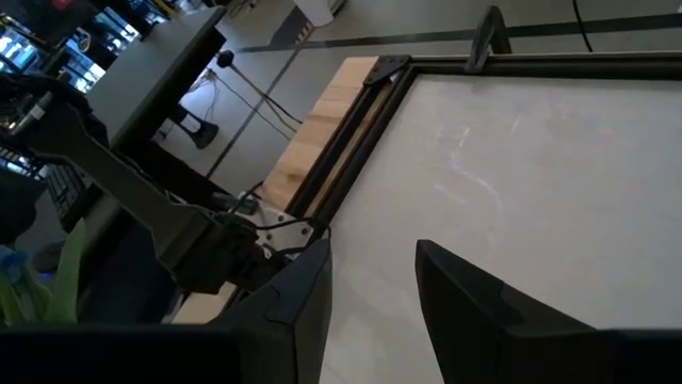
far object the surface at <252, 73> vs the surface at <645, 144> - The surface at <252, 73>
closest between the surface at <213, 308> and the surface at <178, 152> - The surface at <213, 308>
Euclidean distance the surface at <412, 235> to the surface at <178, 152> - 3005 mm
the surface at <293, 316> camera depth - 60 mm
